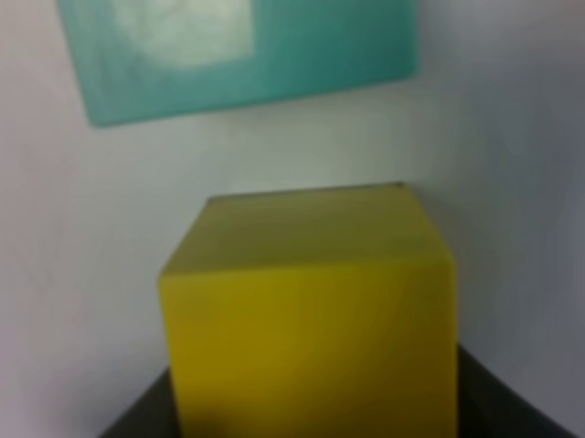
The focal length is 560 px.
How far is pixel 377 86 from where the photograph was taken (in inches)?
4.10

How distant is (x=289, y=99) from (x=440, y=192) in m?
0.035

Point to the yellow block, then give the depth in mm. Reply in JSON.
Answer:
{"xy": [311, 310], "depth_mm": 79}

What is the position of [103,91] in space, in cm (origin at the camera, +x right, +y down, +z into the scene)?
(-3.5, -2.3, 10.2)

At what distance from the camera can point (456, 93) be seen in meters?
0.105

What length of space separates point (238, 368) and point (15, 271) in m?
0.061

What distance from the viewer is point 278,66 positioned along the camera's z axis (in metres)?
0.097

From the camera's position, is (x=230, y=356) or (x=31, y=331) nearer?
(x=230, y=356)

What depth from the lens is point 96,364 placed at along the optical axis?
124 millimetres

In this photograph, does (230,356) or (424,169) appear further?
(424,169)

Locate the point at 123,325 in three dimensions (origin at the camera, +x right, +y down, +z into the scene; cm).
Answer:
(-3.7, 2.3, 12.0)

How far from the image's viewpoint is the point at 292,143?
0.108m

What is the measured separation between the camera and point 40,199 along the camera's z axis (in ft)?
0.366

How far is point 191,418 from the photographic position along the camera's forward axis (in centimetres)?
8.5

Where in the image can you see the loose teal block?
(247, 55)

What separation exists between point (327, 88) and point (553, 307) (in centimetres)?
6.7

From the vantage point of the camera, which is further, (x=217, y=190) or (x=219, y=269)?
(x=217, y=190)

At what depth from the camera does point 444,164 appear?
0.357 feet

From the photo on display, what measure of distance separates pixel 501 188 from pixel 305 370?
0.183 feet
